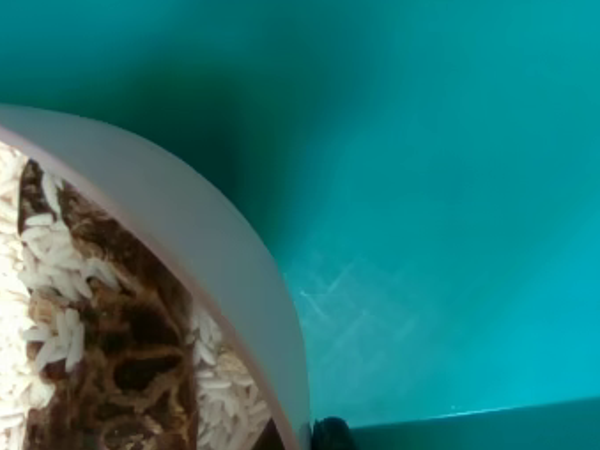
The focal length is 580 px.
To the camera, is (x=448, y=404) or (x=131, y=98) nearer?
(x=131, y=98)

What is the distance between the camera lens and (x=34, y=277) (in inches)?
4.37

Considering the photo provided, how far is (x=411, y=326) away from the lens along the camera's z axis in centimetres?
16.4

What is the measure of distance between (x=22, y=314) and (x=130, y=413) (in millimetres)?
29

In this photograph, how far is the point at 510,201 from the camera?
0.496ft

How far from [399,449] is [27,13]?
15.4cm

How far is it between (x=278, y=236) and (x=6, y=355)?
0.232 feet

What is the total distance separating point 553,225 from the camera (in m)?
0.15

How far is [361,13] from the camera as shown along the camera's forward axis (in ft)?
0.45

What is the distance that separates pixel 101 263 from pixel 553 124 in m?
0.11

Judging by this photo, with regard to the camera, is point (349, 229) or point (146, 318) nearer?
point (146, 318)

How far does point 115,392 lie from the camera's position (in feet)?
0.37

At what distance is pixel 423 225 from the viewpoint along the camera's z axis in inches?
6.05

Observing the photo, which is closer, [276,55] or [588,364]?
[276,55]

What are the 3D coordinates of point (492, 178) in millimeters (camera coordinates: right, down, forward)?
(50, -12, 149)

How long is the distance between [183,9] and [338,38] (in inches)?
1.47

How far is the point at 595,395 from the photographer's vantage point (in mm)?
171

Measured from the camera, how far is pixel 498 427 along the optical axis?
17.0 centimetres

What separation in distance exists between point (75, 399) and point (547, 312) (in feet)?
0.41

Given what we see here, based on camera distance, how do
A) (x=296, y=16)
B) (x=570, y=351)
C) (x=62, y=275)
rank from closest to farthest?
(x=62, y=275) < (x=296, y=16) < (x=570, y=351)

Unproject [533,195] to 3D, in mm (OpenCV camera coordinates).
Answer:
(62, -8, 151)

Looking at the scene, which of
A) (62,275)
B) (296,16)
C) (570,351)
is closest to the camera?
(62,275)

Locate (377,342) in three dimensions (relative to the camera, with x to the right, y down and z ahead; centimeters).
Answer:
(2.3, 3.4, 16.6)
